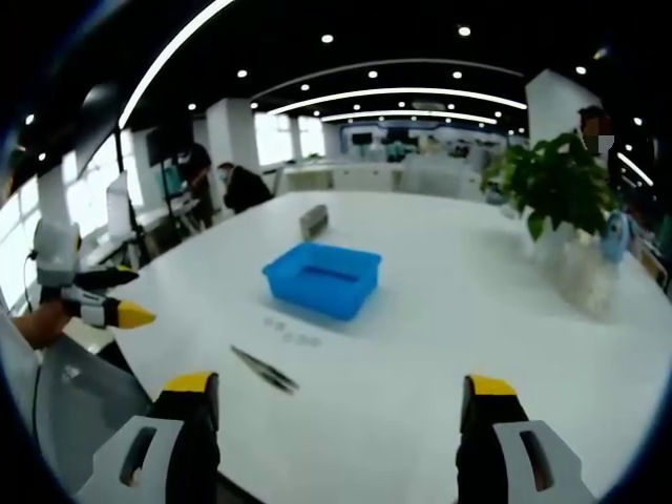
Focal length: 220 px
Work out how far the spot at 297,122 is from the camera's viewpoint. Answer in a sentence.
The spot at 297,122 is at a depth of 492 centimetres.

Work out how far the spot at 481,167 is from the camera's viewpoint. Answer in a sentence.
The spot at 481,167 is at a depth of 236 centimetres.

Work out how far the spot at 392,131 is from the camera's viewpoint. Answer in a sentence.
The spot at 392,131 is at a depth of 458 centimetres.

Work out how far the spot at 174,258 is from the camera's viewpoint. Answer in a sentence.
The spot at 174,258 is at a depth of 58 centimetres.

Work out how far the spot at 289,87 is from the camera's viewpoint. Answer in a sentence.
The spot at 289,87 is at a depth of 328 centimetres.

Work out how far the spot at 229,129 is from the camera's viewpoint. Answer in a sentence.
The spot at 229,129 is at a depth of 290 centimetres.

